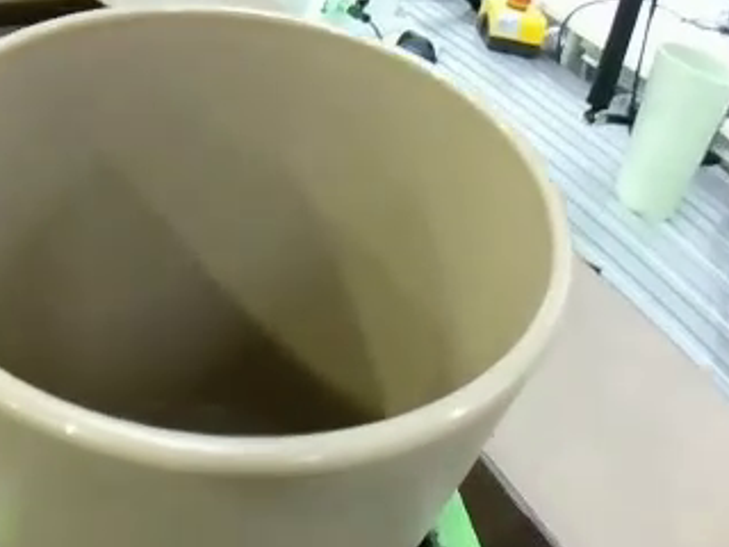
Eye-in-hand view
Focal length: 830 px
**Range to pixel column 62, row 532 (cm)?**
around 7.4 cm

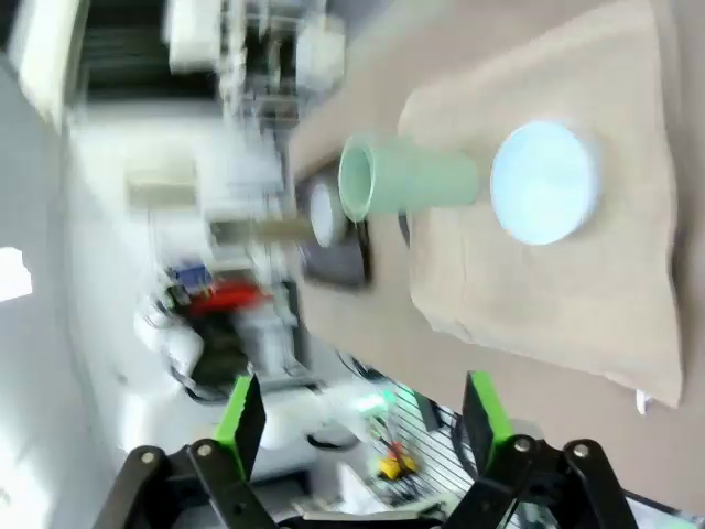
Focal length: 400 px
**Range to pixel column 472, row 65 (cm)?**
around 45.6 cm

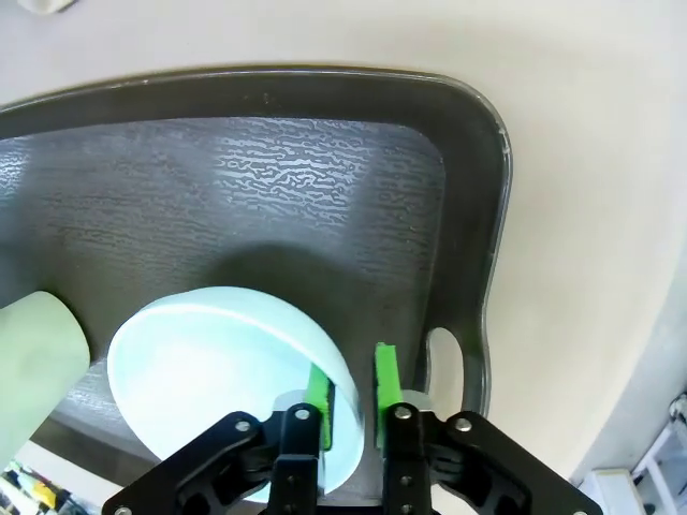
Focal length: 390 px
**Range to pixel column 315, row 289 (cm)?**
around 17.7 cm

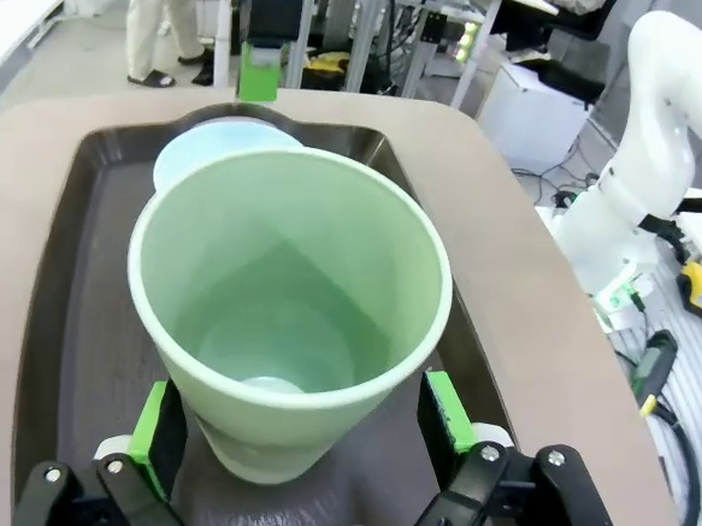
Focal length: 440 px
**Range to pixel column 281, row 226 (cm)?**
around 13.6 cm

